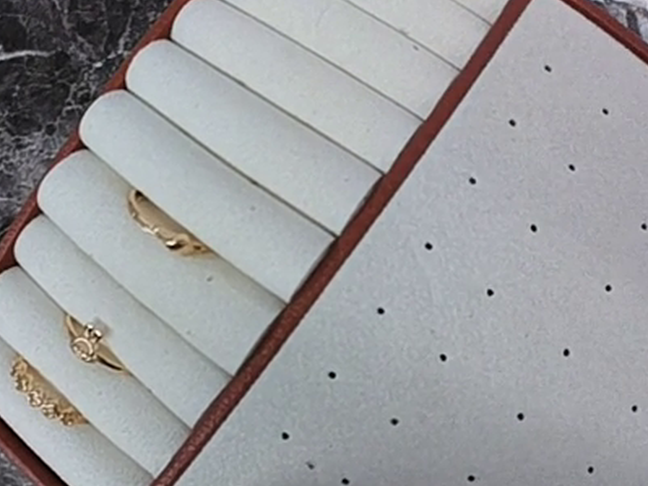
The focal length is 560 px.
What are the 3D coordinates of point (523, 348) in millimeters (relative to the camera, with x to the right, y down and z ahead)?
(37, 19, 96)

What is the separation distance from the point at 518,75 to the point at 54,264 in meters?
0.102

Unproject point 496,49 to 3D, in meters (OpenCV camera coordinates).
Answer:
(0.035, -0.038, 0.104)

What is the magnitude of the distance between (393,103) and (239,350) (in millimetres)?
55

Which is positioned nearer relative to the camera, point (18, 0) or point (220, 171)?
point (220, 171)

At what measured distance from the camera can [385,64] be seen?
0.348 ft

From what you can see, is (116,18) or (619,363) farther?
(116,18)

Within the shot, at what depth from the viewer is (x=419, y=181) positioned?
101 millimetres

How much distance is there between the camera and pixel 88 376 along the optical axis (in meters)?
0.105

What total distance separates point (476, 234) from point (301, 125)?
3.8 centimetres

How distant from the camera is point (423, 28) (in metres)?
0.106

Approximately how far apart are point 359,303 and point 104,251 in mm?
51

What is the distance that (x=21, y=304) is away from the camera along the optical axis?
0.353 feet

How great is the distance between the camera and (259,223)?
0.334 ft

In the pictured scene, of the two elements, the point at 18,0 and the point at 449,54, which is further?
the point at 18,0

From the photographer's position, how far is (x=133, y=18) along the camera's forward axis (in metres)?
0.137

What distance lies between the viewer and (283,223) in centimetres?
10.2

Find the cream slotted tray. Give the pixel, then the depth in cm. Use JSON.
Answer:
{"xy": [543, 285], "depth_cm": 9.7}
